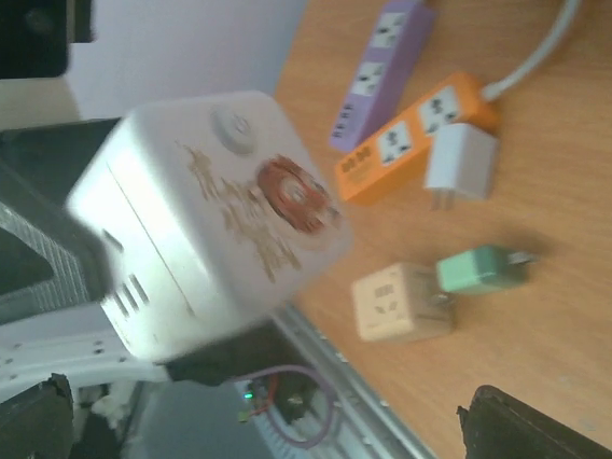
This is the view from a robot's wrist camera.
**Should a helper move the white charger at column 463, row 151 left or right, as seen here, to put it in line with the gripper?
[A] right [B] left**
B

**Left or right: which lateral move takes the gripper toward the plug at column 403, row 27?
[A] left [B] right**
B

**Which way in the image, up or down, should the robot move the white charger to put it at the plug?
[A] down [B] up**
B

